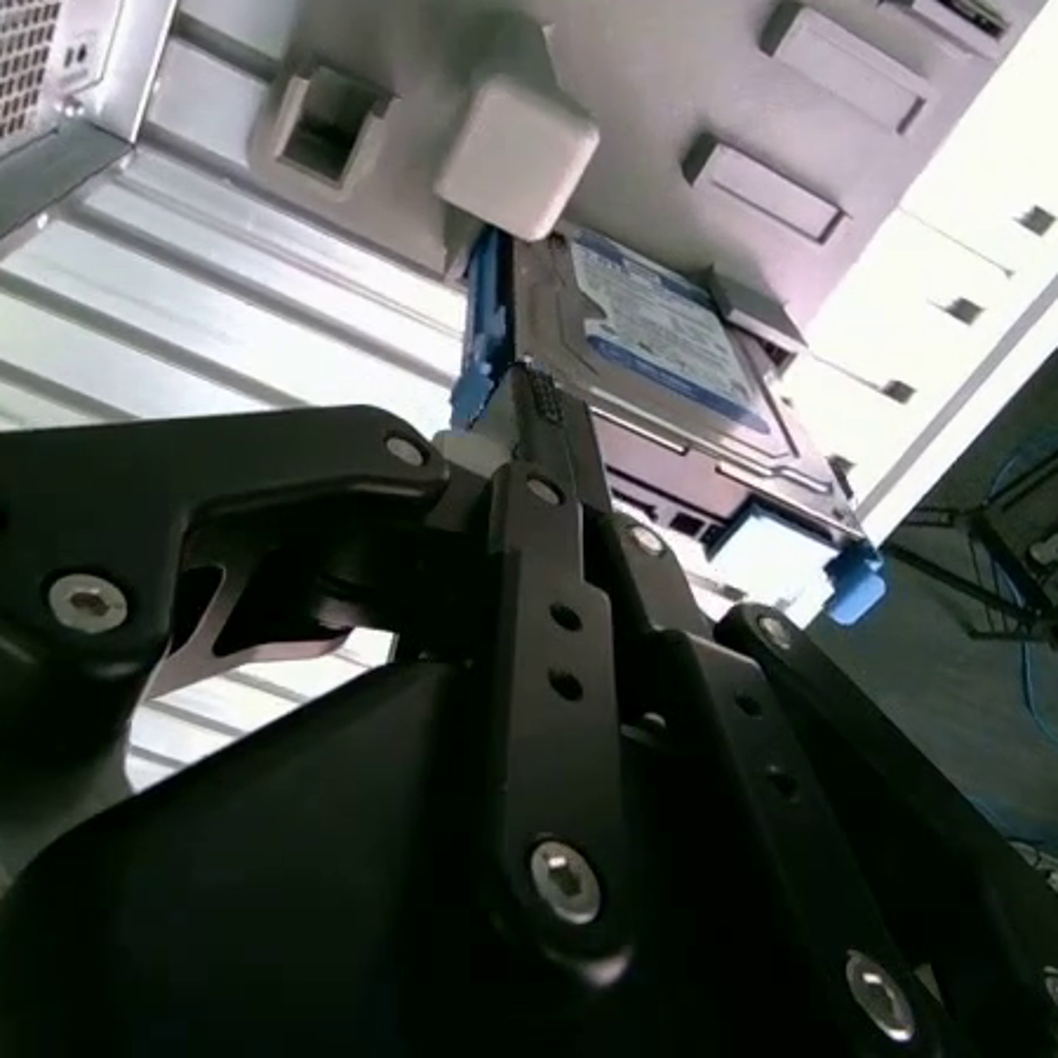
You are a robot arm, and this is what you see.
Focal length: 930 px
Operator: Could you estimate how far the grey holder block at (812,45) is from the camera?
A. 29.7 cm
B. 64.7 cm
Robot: A
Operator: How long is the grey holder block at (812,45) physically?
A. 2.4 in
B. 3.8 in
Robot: A
